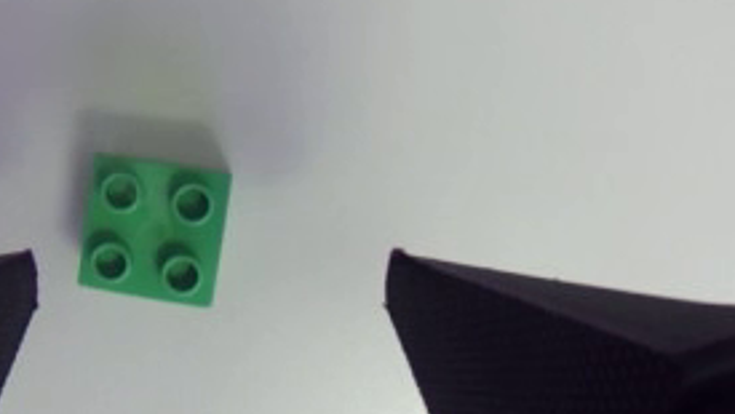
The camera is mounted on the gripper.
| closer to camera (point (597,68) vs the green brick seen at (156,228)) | green brick seen at (156,228) |
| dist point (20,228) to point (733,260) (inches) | 9.1 |
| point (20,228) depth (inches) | 5.4 |
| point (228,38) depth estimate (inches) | 5.8 |
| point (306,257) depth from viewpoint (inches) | 6.2 |
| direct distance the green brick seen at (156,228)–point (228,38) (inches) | 2.1 |
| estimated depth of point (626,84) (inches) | 7.0 |
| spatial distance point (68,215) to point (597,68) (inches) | 6.2 |
